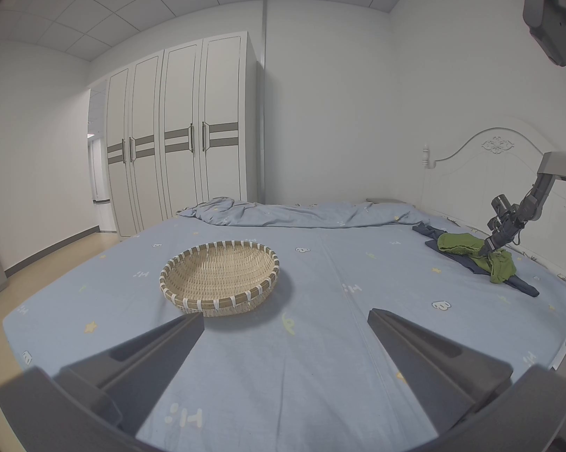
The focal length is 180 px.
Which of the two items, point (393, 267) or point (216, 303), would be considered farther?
point (393, 267)

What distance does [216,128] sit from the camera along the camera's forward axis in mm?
1282

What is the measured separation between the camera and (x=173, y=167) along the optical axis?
1368mm

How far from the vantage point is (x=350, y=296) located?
0.39 m

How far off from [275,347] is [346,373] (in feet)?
0.40

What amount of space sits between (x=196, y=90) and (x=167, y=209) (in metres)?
1.05

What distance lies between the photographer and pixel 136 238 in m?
0.74

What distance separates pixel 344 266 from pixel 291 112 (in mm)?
1733

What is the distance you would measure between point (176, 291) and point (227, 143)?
1.26 meters

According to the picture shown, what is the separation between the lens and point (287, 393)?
19.0 cm

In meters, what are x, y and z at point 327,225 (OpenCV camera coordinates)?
(0.226, -0.003, 0.911)

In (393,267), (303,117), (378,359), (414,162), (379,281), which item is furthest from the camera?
(303,117)

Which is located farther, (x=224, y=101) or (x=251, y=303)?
(x=224, y=101)

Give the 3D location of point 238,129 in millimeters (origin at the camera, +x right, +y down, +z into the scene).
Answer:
(-349, -748, 1286)

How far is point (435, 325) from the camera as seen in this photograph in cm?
27.0

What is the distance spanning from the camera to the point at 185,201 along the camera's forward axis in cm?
145.5

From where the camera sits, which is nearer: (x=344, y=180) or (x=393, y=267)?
(x=393, y=267)

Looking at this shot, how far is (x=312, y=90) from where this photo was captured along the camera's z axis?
5.276 ft

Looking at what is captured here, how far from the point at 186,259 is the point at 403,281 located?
598 mm

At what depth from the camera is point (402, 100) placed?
151.5cm

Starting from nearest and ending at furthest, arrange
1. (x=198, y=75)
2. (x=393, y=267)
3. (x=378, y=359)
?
(x=378, y=359) → (x=393, y=267) → (x=198, y=75)

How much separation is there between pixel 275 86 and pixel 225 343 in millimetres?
2122

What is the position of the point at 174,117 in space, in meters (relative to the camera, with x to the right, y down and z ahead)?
(-0.909, -0.913, 1.246)
